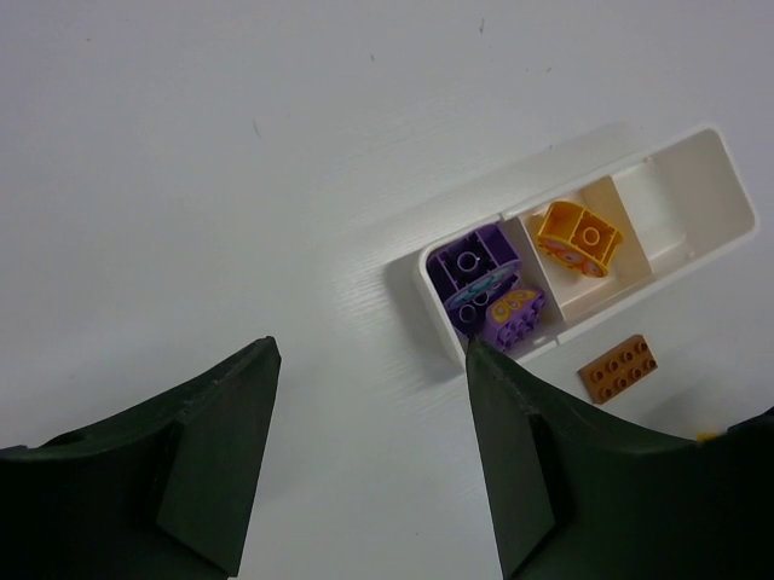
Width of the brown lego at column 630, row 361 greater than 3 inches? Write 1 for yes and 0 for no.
0
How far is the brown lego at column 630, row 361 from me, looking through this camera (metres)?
0.389 metres
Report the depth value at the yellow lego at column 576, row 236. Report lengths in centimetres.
35.3 centimetres
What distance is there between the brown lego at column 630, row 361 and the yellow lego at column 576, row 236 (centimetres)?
12.2 centimetres
